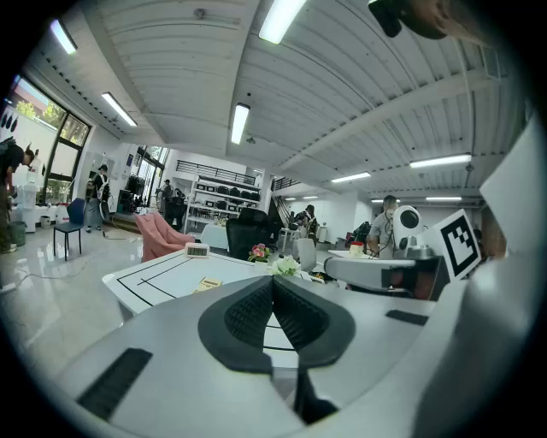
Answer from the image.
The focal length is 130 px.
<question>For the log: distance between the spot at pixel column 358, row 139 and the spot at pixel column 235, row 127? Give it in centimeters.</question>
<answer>239.1 centimeters</answer>
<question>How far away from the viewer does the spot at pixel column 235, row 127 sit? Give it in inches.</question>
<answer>77.9 inches</answer>
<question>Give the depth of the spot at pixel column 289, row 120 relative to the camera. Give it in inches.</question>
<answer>80.5 inches</answer>
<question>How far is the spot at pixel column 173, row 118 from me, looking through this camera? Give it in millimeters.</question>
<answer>1979 millimeters</answer>
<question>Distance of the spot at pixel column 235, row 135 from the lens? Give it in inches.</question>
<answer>87.7 inches</answer>
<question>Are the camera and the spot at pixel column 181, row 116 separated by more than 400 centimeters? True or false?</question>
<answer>false</answer>
